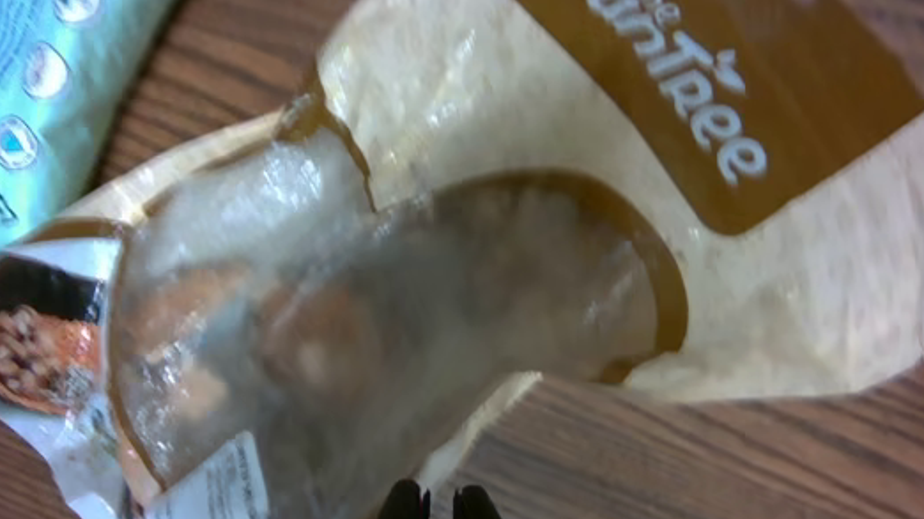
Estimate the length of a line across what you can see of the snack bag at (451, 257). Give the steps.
Real span: about 22.4 cm
Edge pixels: (25, 435), (901, 70)
Apparent span = sqrt((901 - 25)^2 + (435 - 70)^2) = 949 px
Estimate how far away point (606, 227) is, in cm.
10.4
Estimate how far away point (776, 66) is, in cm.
10.7
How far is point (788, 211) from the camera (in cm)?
9.9
